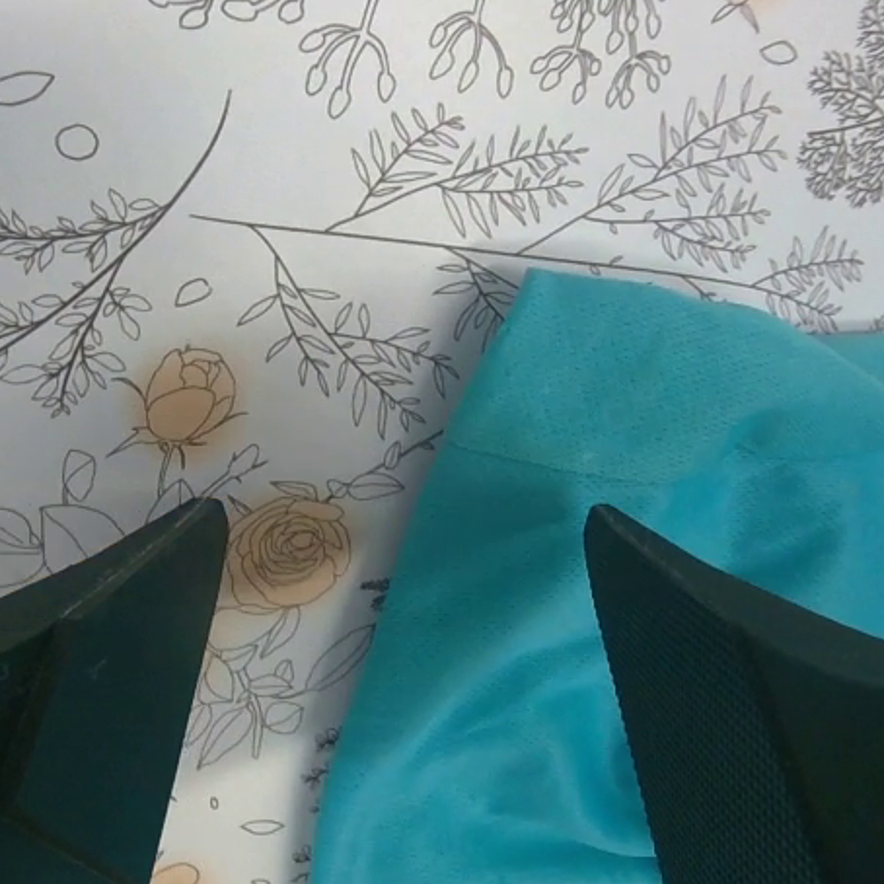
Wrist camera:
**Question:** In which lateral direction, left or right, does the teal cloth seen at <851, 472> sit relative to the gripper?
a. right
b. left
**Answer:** a.

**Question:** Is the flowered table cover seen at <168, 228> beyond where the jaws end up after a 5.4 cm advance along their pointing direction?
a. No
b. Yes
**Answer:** a.

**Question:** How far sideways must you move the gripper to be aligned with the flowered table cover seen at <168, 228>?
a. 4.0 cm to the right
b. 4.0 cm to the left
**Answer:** b.

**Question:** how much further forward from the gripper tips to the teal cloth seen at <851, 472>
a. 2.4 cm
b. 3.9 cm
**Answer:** a.

